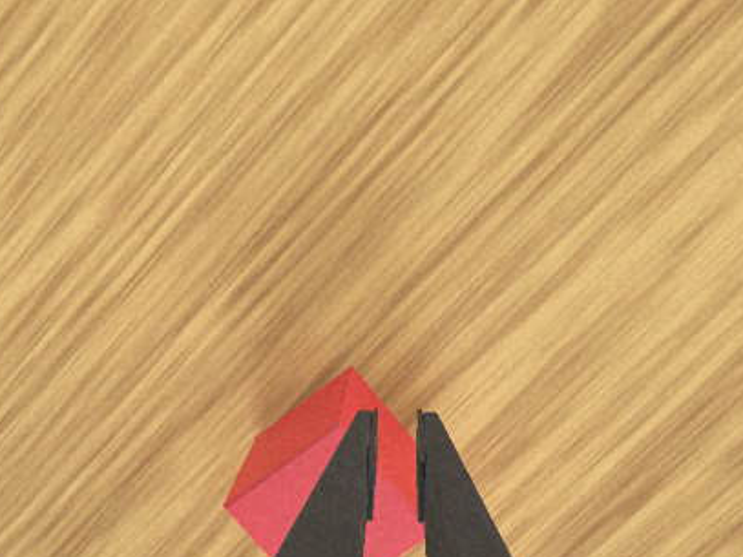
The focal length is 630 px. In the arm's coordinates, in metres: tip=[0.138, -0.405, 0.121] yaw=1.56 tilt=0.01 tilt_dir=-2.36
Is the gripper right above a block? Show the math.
Block: pixel (302, 461)
Going straight down, the gripper lands at: (400, 342)
Error right in the picture ≈ -0.025 m
Error up in the picture ≈ -0.018 m
Picture right, in the arm's axes = (cos(yaw), sin(yaw)) = (cos(1.56), sin(1.56)) = (0.011, 1.000)
Picture up, in the arm's axes = (-sin(yaw), cos(yaw)) = (-1.000, 0.011)
Move = error right · picture right + error up · picture up = -0.025 · (0.011, 1.000) + (-0.018) · (-1.000, 0.011) = (0.018, -0.025) m
Target = tip + move = (0.138, -0.405) + (0.018, -0.025) = (0.156, -0.430) m
Length of the move = √(0.018² + (-0.025)²) = 0.031 m
Lined up (within 0.02 m)? 0.031 ≥ 0.02, so no
